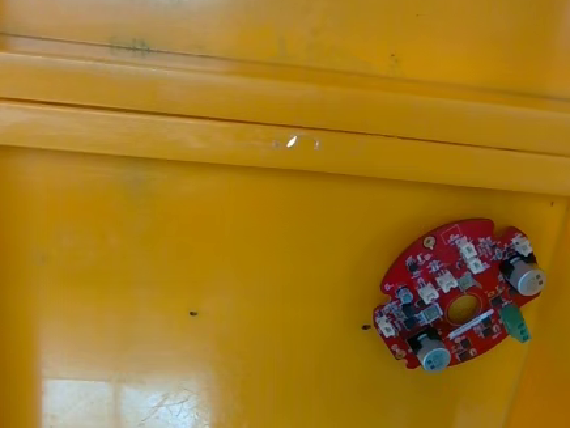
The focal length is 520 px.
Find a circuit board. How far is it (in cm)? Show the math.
Pixel: (464, 289)
Endpoints: (375, 321), (536, 264)
Span in the image = √((536 - 375)² + (321 - 264)²) = 171 px
True span ≈ 8.7 cm
Distance = focal length × true span / span in the image = 520 × 8.7 / 171 = 26.5 cm
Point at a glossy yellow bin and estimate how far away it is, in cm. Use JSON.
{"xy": [212, 132], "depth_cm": 18.0}
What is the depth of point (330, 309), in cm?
28.1
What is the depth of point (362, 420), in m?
0.309
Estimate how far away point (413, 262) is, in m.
0.260
